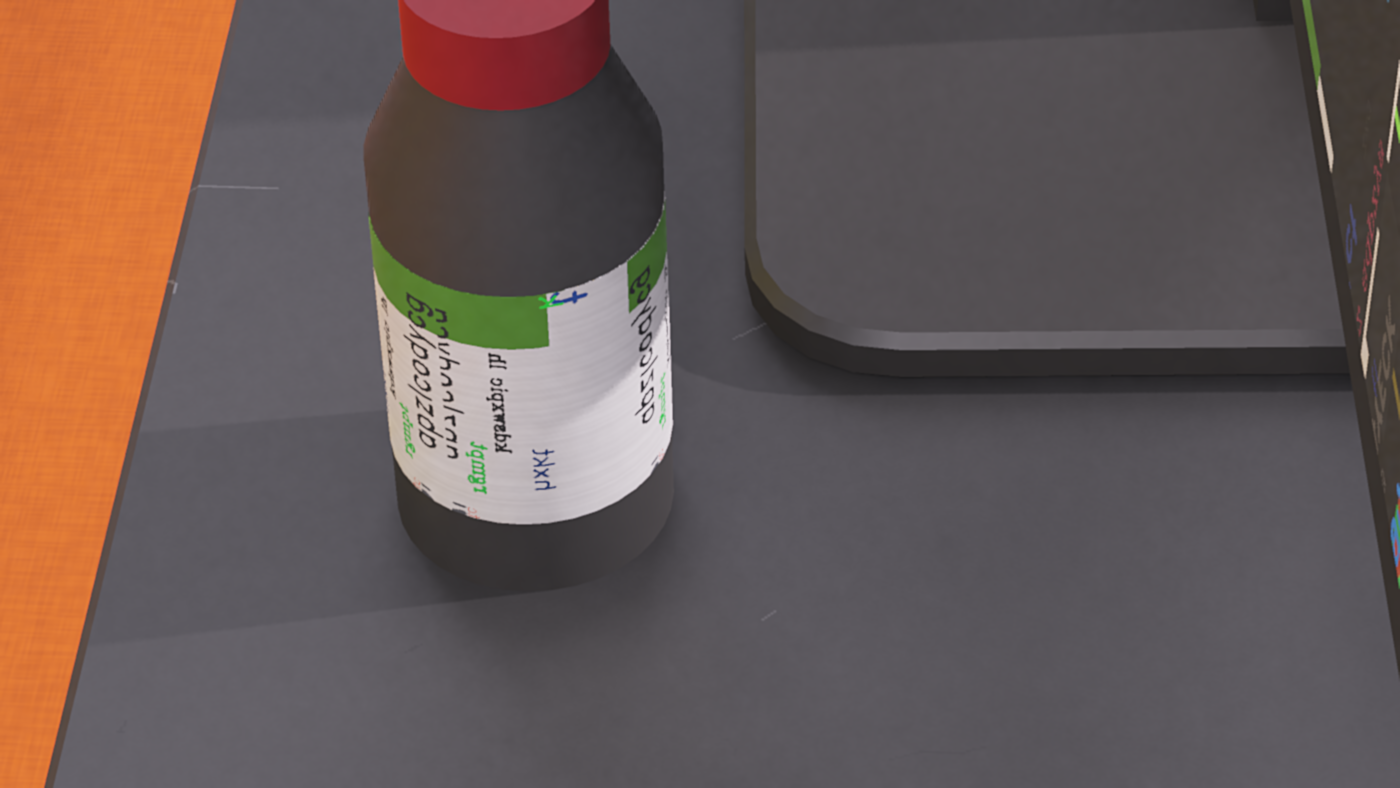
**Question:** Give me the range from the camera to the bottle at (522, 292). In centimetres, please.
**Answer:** 58.0

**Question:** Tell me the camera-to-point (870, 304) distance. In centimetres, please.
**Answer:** 65.5

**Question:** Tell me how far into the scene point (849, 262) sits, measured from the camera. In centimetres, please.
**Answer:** 66.3

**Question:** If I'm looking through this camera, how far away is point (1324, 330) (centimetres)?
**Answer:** 64.9

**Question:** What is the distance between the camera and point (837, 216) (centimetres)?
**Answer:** 67.1

